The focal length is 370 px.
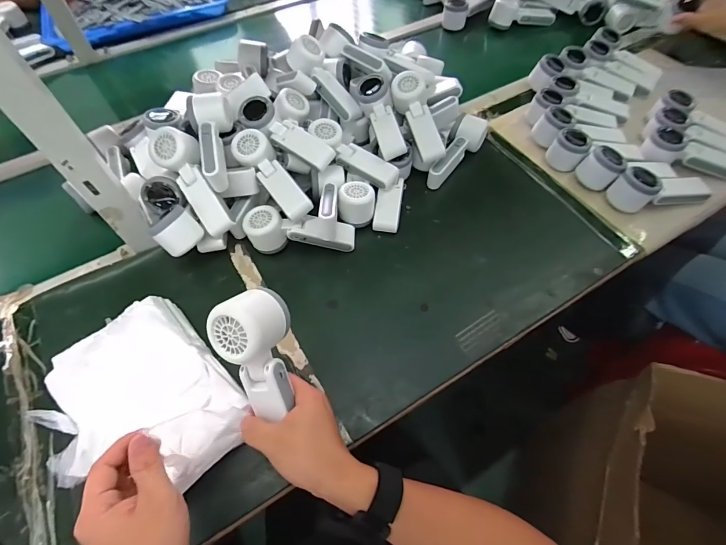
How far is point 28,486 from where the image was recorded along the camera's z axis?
16.35 inches

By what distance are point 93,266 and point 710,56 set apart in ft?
4.313

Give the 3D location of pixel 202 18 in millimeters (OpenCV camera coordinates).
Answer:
(-432, -684, 1000)

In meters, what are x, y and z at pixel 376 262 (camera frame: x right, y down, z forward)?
(0.021, -0.016, 0.571)

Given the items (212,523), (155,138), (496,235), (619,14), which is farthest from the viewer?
(619,14)

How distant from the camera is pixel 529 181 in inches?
26.06

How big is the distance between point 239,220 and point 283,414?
315mm

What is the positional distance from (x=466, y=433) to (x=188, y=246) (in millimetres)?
862

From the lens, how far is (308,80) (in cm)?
62.4

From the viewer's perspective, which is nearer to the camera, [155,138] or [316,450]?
[316,450]

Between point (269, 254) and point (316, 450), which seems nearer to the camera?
point (316, 450)

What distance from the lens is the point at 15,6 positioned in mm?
1000

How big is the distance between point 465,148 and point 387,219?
20.7 cm

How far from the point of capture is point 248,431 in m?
0.341

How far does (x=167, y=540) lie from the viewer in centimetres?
28.8

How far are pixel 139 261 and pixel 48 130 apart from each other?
210 mm

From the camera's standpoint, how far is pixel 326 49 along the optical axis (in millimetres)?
684

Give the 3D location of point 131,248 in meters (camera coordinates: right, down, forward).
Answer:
(-0.362, -0.038, 0.581)

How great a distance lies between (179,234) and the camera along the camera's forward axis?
51.7 centimetres

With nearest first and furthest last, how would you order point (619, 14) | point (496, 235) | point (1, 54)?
point (1, 54) < point (496, 235) < point (619, 14)

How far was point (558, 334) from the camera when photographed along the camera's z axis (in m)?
1.237

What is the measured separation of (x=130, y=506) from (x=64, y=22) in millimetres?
1071

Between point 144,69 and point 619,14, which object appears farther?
point 144,69
